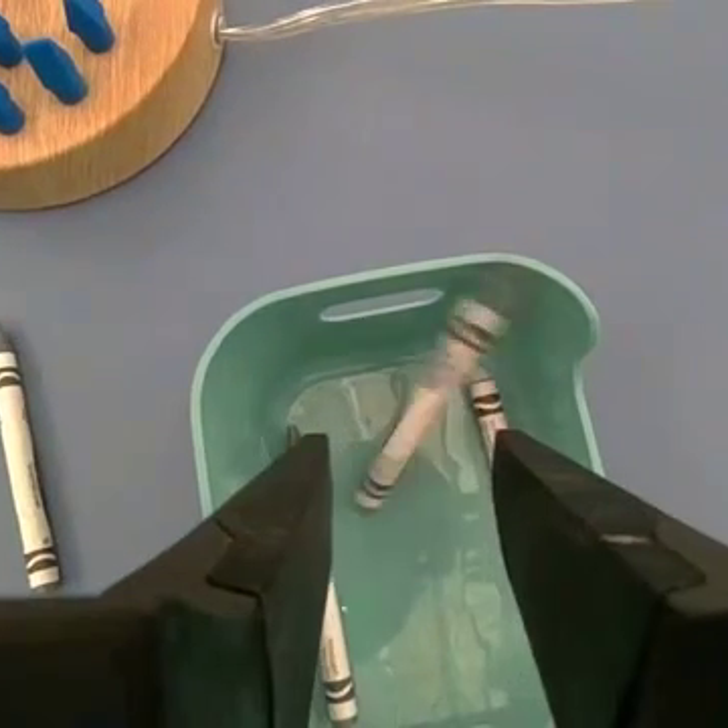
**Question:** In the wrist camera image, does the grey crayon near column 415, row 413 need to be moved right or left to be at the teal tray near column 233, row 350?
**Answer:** left

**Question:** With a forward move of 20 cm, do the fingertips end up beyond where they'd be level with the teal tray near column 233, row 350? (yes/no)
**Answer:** yes

